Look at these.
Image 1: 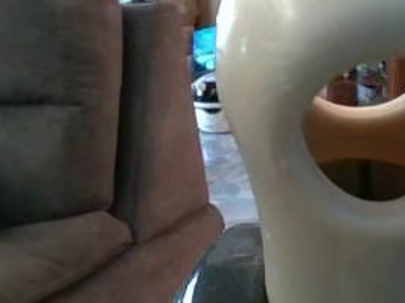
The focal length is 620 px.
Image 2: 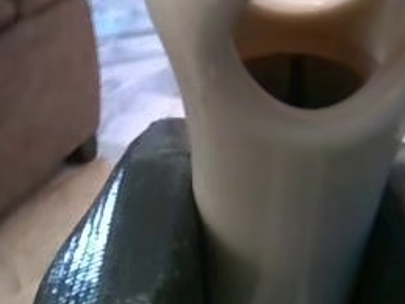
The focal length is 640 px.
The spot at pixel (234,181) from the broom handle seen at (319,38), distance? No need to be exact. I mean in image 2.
A string stretched from the spot at pixel (234,181) to the broom handle seen at (319,38) would measure 0.02 m.
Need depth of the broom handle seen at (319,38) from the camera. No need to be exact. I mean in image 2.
Looking through the camera, the broom handle seen at (319,38) is about 0.07 m away.
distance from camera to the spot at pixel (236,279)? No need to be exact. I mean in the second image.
The camera is separated from the spot at pixel (236,279) by 0.07 m.
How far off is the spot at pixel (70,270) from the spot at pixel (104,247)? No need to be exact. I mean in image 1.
Straight-line distance, the spot at pixel (104,247) to the spot at pixel (70,270): 0.07 m.
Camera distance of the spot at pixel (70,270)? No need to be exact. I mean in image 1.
The camera is separated from the spot at pixel (70,270) by 0.90 m.
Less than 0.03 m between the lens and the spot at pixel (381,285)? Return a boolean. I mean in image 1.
False
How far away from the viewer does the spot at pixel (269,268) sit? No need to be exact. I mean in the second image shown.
As far as I can tell, the spot at pixel (269,268) is 0.07 m from the camera.
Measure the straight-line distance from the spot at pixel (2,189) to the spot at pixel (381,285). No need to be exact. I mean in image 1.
The distance separating the spot at pixel (2,189) and the spot at pixel (381,285) is roughly 0.95 m.
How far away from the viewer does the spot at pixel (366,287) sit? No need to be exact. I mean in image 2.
The spot at pixel (366,287) lies at roughly 0.08 m from the camera.
